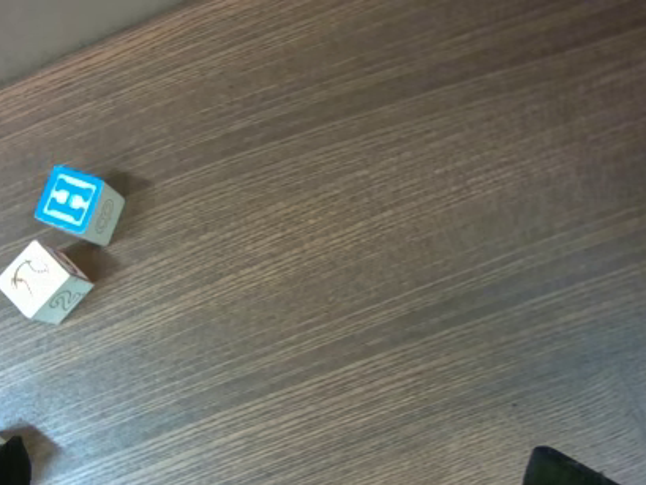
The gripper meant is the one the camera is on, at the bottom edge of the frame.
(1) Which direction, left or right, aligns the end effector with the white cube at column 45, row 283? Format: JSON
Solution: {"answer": "left"}
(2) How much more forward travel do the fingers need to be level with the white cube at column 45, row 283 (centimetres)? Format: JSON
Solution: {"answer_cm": 16.3}
